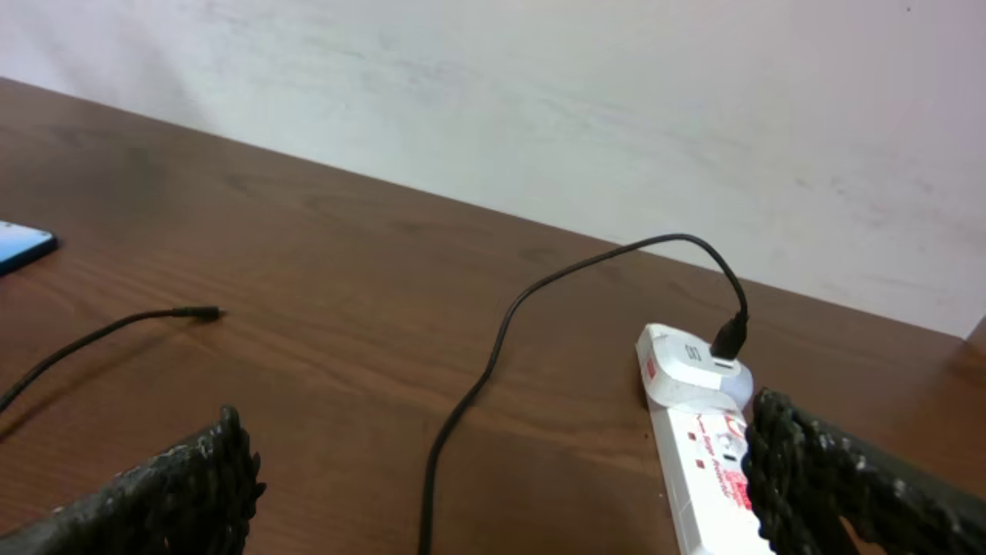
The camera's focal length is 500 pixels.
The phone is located 42.8 cm from the end effector's fingertips.
